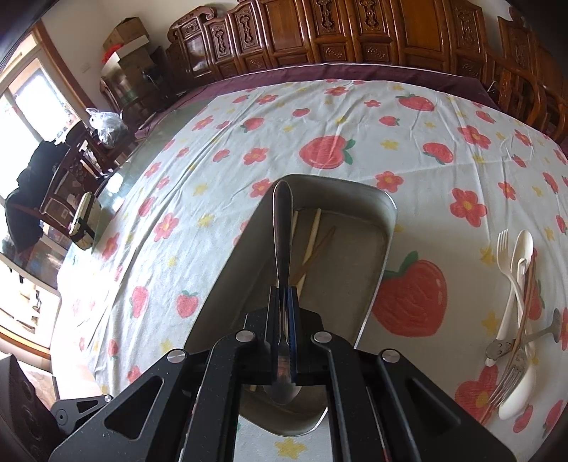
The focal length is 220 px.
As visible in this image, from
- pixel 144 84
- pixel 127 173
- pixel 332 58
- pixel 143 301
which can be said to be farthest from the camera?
pixel 144 84

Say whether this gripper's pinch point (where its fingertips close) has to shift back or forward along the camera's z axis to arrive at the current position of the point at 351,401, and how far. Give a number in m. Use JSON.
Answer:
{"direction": "back", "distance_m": 0.082}

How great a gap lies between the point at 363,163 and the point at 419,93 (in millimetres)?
291

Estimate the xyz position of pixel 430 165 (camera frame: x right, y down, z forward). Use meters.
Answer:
(0.197, -0.099, 0.232)

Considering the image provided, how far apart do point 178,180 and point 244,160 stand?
14.4cm

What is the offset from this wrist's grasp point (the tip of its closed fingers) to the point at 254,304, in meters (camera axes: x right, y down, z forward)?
(-0.030, 0.028, 0.082)

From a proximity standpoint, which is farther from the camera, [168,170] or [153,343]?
[168,170]

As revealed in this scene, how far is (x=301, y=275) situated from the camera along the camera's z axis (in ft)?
0.697

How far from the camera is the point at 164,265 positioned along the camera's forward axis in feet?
0.907

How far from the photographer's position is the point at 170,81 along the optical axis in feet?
4.166

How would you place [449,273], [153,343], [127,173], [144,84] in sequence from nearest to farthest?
1. [449,273]
2. [153,343]
3. [127,173]
4. [144,84]

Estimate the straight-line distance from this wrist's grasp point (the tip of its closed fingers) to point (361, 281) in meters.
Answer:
0.096

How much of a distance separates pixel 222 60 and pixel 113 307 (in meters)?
1.511

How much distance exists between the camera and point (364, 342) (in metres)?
0.165

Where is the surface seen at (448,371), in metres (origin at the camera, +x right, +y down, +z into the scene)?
(0.145, 0.116, 0.124)

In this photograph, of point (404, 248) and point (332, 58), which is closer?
point (404, 248)

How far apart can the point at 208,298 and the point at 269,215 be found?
0.101 meters

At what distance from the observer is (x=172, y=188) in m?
0.370

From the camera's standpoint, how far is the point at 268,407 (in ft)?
0.502

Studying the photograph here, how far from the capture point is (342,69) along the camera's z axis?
0.726 metres

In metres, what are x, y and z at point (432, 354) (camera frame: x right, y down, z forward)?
(0.130, 0.100, 0.138)

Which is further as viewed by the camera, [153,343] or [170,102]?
[170,102]

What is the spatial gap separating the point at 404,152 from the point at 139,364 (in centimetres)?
46.2

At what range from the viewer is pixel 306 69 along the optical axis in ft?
2.676

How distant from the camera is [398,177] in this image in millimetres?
238

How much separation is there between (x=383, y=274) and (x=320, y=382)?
14.9cm

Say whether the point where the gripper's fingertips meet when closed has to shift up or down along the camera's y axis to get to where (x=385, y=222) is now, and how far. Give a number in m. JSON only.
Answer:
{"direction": "up", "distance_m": 0.053}
